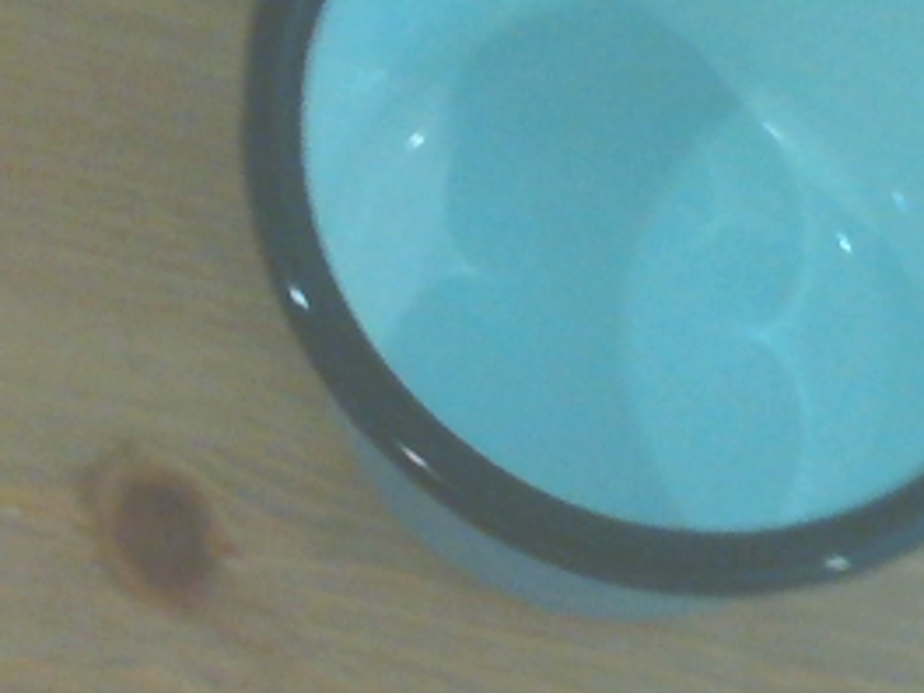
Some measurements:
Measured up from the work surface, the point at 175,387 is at 0 cm.
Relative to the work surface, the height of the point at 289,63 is 8 cm.
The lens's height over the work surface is 28 cm.
